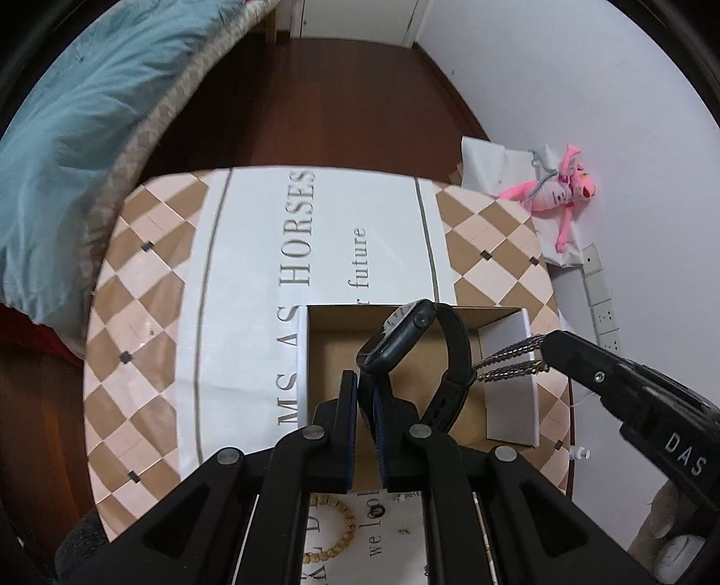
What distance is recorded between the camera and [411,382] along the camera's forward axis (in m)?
0.238

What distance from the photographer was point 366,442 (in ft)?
0.675

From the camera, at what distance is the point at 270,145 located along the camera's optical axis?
850 mm

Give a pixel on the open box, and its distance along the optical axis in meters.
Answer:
(511, 405), 0.205 meters

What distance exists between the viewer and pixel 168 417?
18.6cm

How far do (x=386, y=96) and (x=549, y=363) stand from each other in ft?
4.717

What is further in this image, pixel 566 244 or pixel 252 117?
pixel 252 117

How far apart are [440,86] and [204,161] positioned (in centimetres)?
141.1

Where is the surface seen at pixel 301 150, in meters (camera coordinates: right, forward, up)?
(-0.218, 0.864, 0.556)

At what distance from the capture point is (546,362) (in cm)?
11.8

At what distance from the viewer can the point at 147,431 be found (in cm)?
17.6

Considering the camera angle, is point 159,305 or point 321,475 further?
point 159,305

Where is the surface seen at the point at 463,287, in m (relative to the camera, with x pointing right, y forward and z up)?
(0.108, 0.280, 0.019)

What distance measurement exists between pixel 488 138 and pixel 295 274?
1.223 m

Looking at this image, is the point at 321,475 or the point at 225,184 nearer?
the point at 321,475

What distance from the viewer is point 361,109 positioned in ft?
3.300

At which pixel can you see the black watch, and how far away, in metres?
(407, 342), 0.119 metres

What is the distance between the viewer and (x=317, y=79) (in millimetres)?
1050

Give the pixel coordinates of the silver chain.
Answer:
[514,371]

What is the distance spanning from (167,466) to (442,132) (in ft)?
4.606
